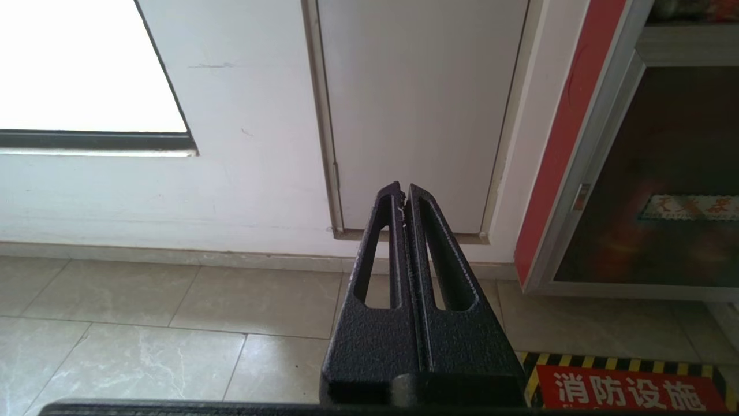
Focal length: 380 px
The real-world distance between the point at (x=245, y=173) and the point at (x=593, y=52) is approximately 1017 mm.
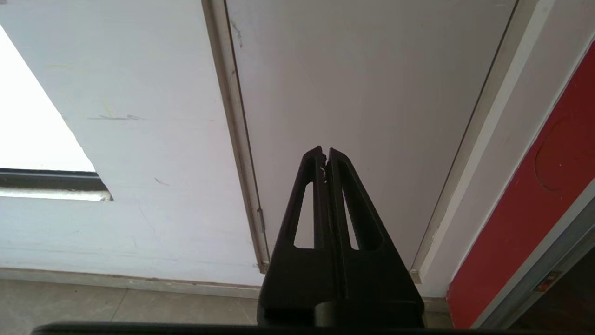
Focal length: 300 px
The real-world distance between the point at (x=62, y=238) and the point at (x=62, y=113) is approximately 609 mm.
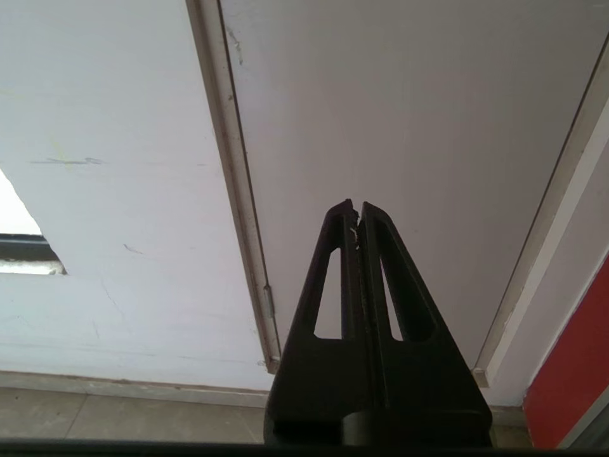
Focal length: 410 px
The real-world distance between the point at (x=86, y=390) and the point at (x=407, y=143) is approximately 1188 mm.
